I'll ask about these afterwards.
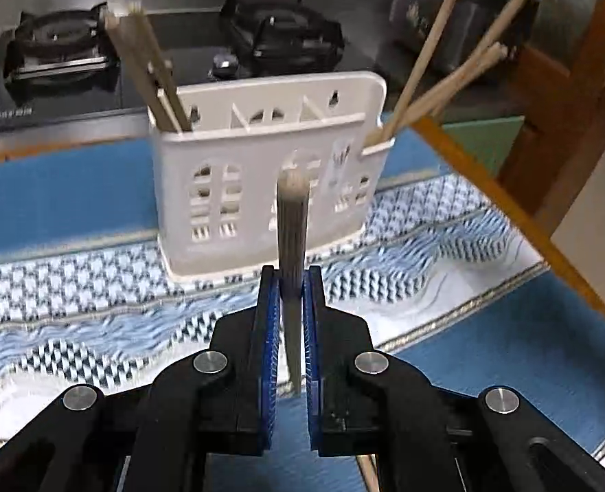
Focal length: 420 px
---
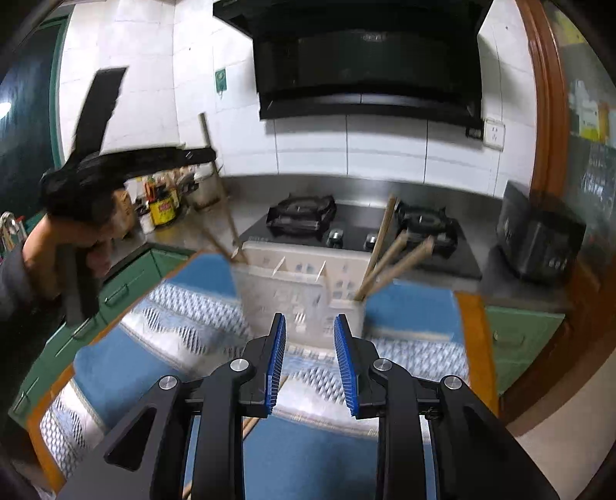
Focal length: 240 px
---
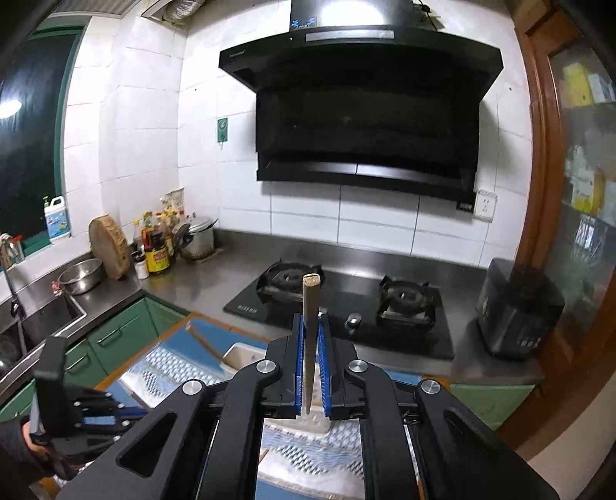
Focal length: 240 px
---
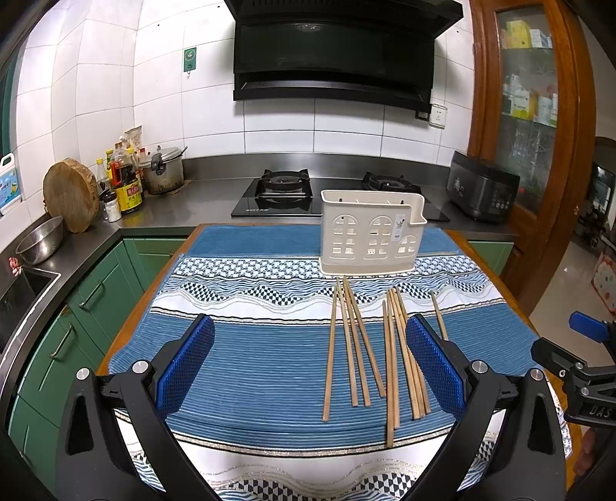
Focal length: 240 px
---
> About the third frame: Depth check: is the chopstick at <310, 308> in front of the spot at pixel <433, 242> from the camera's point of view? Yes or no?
yes
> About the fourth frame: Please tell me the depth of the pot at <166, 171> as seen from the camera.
approximately 0.865 meters
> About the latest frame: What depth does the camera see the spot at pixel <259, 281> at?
approximately 0.411 meters
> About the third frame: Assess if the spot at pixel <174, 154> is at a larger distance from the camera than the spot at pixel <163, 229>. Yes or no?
yes
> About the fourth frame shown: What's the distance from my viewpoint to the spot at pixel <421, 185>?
approximately 1.086 meters
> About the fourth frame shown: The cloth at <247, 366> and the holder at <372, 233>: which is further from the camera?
the holder
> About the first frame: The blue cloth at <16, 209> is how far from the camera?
approximately 0.353 meters
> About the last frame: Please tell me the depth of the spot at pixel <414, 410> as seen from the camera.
approximately 0.211 meters
